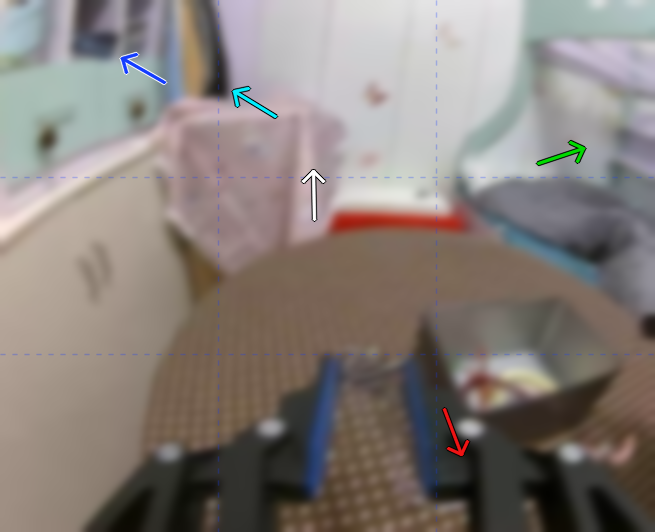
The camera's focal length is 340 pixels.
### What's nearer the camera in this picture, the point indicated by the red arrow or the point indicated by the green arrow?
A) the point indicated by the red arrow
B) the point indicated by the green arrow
A)

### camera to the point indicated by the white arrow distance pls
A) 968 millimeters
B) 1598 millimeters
A)

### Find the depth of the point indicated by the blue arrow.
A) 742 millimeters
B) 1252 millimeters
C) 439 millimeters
A)

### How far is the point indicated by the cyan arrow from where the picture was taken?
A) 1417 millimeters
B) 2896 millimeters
A)

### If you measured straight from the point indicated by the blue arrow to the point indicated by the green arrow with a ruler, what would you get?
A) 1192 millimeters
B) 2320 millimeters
B)

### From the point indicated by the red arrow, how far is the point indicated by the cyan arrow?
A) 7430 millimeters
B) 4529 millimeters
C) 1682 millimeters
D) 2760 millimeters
C)

